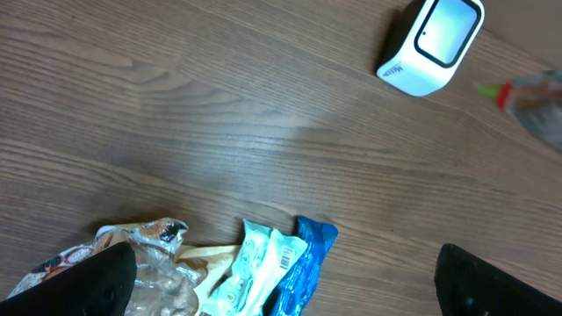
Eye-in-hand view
vertical offset of the small white barcode scanner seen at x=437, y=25 from the tool axis in the gripper's own frame?
up 6.7 centimetres
How far are the gripper fingertips from the pale green packet?
around 24.2 centimetres
What left-right shift would put the TCP in line with the small white barcode scanner?
right 20.1 centimetres
